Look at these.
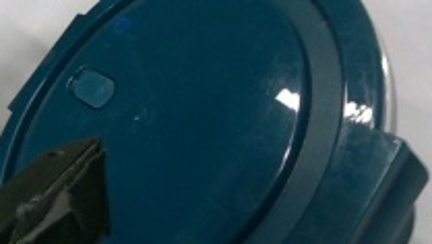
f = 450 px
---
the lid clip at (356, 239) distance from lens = 3.7 inches
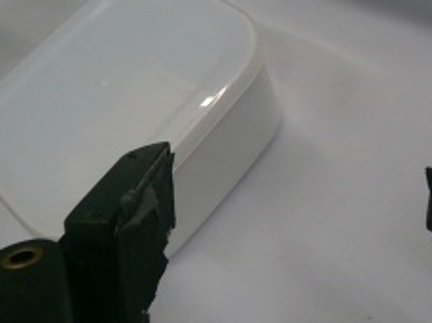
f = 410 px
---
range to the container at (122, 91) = 7.1 inches
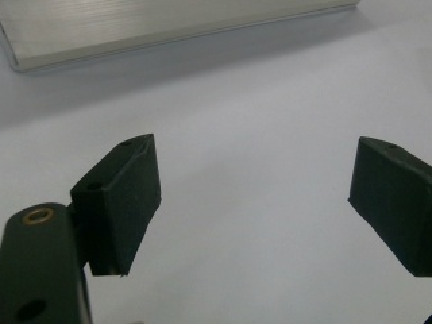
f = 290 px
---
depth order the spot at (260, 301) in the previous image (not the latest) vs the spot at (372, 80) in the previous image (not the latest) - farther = the spot at (372, 80) in the previous image (not the latest)
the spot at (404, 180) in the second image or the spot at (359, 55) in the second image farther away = the spot at (359, 55) in the second image
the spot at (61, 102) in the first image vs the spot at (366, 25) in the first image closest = the spot at (366, 25) in the first image
